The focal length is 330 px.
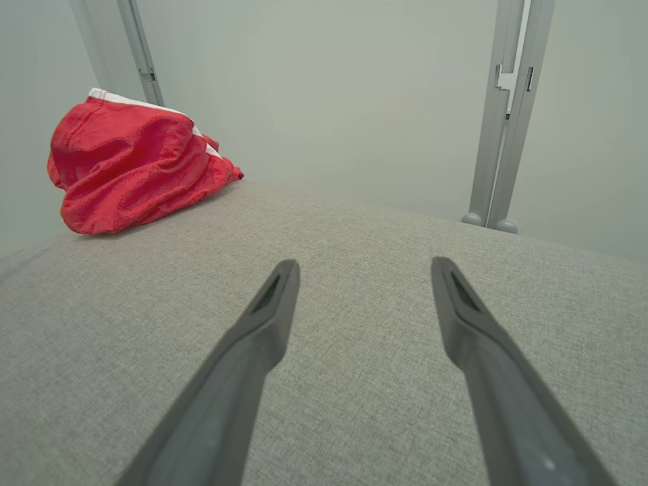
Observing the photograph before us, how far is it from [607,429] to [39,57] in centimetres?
100.9

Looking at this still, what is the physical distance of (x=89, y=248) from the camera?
1.217 feet

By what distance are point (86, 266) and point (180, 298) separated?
0.13 m

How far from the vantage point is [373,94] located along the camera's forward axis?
2.145ft

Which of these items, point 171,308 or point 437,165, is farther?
point 437,165

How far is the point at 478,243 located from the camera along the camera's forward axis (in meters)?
0.31

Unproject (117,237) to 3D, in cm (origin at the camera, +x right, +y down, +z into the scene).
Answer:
(-22.8, -0.6, 38.5)

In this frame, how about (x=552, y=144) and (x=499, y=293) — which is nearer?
(x=499, y=293)

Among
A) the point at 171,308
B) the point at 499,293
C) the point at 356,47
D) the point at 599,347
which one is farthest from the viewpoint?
the point at 356,47

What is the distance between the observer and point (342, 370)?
0.20 meters

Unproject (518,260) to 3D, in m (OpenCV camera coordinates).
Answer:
(0.172, 0.015, 0.281)

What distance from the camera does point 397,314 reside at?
8.98 inches

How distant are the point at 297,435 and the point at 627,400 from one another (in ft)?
0.57

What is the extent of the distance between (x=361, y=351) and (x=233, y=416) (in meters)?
0.15

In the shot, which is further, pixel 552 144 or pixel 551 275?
pixel 552 144

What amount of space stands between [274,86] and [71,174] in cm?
52.0

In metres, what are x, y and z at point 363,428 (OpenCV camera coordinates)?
(0.020, 0.093, 0.165)

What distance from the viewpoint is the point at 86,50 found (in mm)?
744

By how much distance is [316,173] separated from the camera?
2.747ft

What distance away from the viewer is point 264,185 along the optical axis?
50.8 centimetres

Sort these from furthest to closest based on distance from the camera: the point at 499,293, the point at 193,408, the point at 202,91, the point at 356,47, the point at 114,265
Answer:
the point at 202,91, the point at 356,47, the point at 114,265, the point at 499,293, the point at 193,408

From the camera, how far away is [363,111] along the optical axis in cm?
68.3

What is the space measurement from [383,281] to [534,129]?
0.44m
